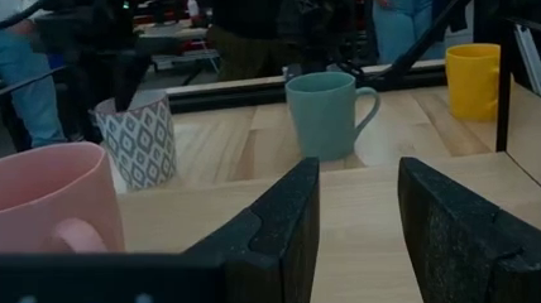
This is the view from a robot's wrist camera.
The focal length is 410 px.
If a printed copy of the photo were rotated by 180 degrees once, where would the pink mug at (32, 205) be, left or right? Answer: right
Suppose the picture is shown in a mirror. Does the pink mug at (32, 205) then appear on the right? Answer: yes
Would light from a torch held at the teal green mug at (324, 92) have to travel right or left across the picture to reach the patterned mug at (139, 128)? Answer: left
Would pushing the patterned mug at (139, 128) to the right, as seen from the camera, move it toward the teal green mug at (324, 92)? Answer: yes
Cropping slivers off the image's upper edge, which object is lost sooner, the pink mug at (32, 205) or the patterned mug at (139, 128)? Answer: the patterned mug
